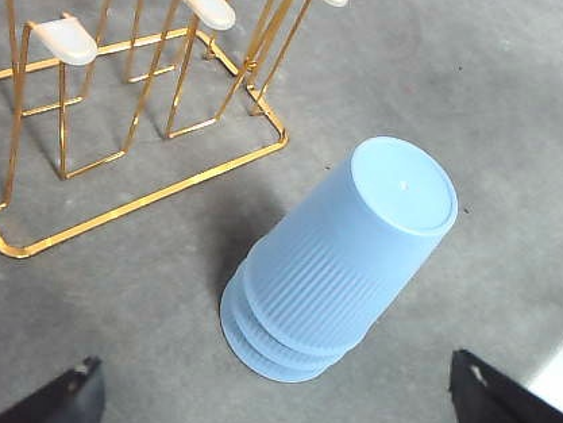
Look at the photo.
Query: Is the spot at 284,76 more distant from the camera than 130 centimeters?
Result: no
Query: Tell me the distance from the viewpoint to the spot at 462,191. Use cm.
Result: approximately 53.5 centimeters
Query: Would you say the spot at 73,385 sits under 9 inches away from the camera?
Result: yes
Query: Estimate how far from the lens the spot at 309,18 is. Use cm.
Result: approximately 58.6 centimeters
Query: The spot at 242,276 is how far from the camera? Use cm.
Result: approximately 36.5 centimeters
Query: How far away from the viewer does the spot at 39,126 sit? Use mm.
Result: approximately 405 millimeters
